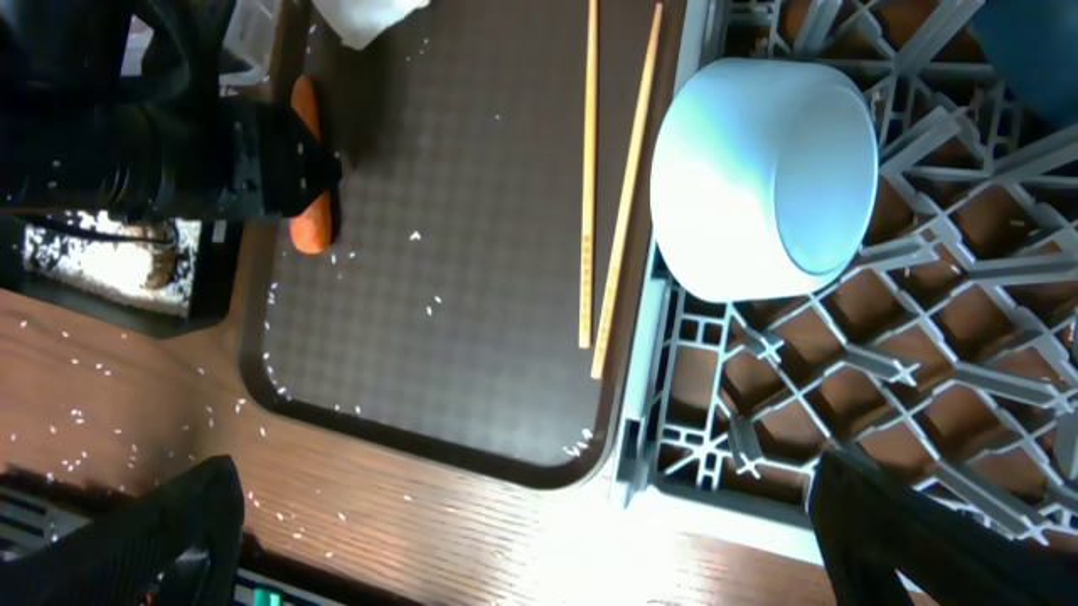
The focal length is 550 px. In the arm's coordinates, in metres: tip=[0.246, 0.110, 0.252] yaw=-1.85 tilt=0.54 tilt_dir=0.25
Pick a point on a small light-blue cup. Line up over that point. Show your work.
Small light-blue cup: pixel (760, 177)
Where the gripper would land: (638, 387)
Error right in the image ≈ 0.050 m
Error up in the image ≈ 0.087 m
Image right, in the arm's axes = (cos(yaw), sin(yaw)) = (cos(-1.85), sin(-1.85)) = (-0.276, -0.961)
Image up, in the arm's axes = (-sin(yaw), cos(yaw)) = (0.961, -0.276)
Move = error right · image right + error up · image up = 0.050 · (-0.276, -0.961) + 0.087 · (0.961, -0.276) = (0.070, -0.072) m
Goal = tip + move = (0.246, 0.110) + (0.070, -0.072) = (0.316, 0.038) m
Length of the move = √(0.070² + (-0.072)²) = 0.100 m
Lined up to begin with (within 0.02 m)? 0.100 ≥ 0.02, so no
